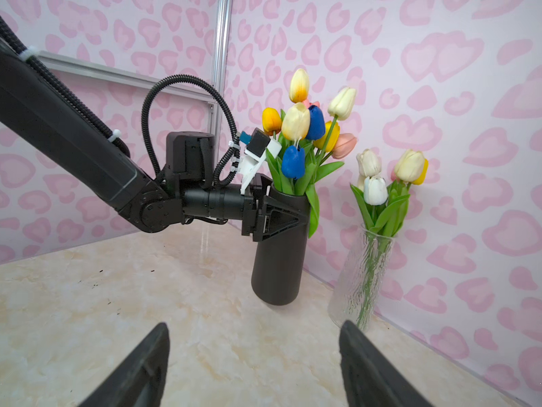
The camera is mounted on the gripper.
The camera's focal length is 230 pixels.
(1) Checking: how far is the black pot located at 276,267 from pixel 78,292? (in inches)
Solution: 15.2
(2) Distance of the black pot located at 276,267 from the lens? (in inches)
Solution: 15.9
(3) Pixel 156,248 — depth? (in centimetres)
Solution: 58.6
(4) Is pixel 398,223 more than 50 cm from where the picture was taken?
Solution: no
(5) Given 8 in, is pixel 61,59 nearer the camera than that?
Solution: no
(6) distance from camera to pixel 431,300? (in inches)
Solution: 19.5
